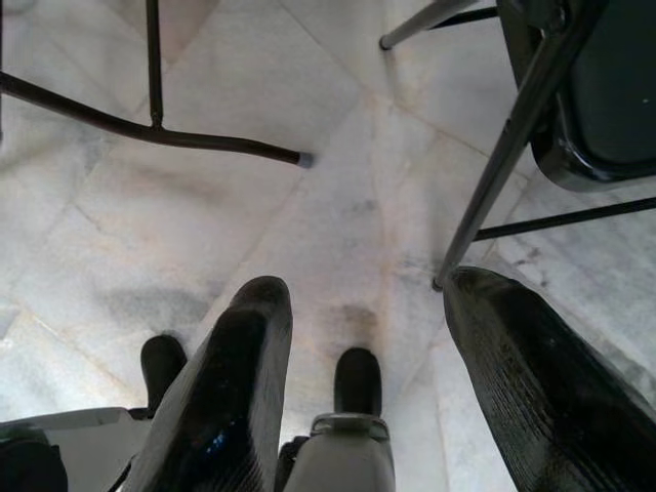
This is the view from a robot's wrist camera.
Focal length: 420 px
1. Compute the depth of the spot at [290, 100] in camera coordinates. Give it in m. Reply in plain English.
Seen from the camera, the spot at [290, 100] lies at a depth of 0.723 meters.
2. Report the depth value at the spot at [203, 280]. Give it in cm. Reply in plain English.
From the viewpoint of this photo, the spot at [203, 280] is 68.2 centimeters away.
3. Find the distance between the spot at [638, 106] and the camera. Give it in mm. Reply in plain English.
Along the camera's viewing axis, the spot at [638, 106] is 277 millimeters out.
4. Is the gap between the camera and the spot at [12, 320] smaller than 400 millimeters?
No
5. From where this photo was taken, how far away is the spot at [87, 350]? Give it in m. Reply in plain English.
In this image, the depth of the spot at [87, 350] is roughly 0.679 meters.
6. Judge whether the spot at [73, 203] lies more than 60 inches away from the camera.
No
